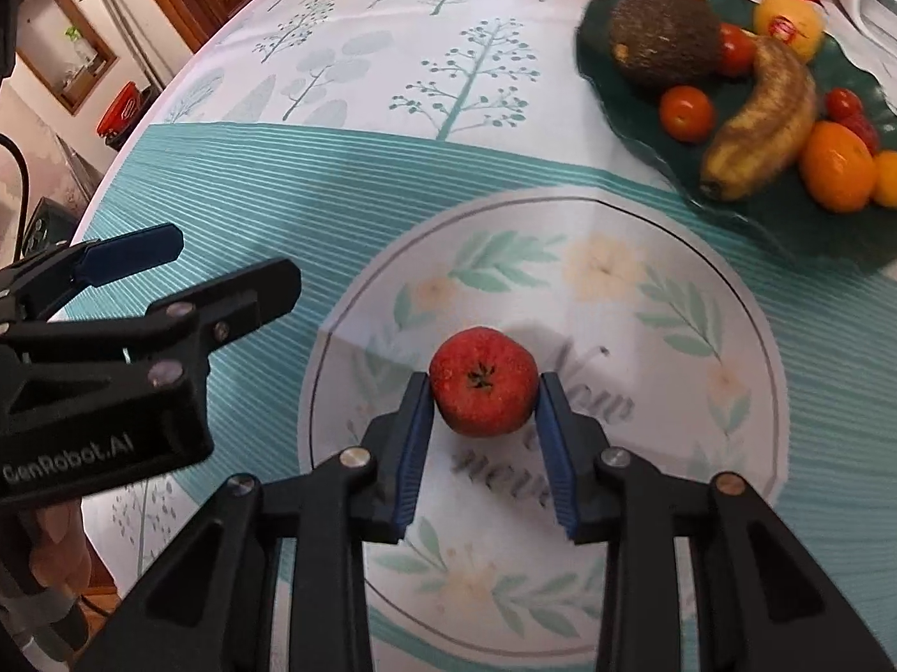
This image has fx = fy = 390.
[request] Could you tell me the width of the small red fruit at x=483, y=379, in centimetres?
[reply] 3.2 centimetres
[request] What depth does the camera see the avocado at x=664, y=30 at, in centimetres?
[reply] 13.7 centimetres
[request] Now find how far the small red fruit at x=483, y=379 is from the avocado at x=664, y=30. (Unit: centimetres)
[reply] 16.7 centimetres
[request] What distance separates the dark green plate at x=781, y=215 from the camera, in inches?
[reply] 5.4 inches
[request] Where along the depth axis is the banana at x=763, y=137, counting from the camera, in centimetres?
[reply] 12.2 centimetres
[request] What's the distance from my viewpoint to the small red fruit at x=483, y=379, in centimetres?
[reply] 10.8 centimetres
